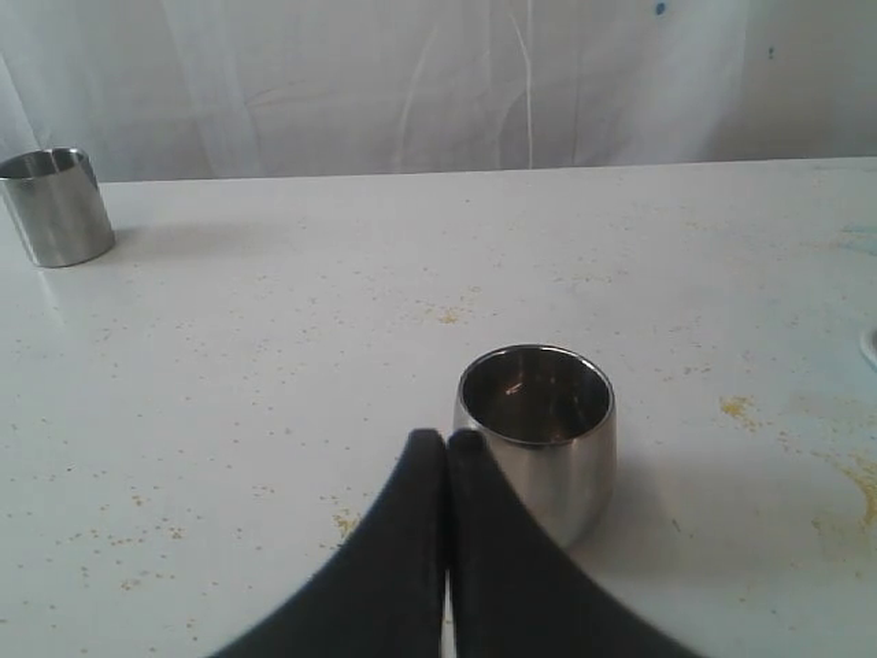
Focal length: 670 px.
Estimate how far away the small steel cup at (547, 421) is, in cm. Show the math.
Physical size: about 8.4 cm
Opposite edges: (487, 354), (611, 493)
Apparent size = sqrt((611 - 487)^2 + (493 - 354)^2) = 186 px
Depth = focal length * physical size / apparent size = 670 * 8.4 / 186 = 30.3 cm
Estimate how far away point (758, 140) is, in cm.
75.1
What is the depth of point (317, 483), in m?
0.35
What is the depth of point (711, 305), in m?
0.48
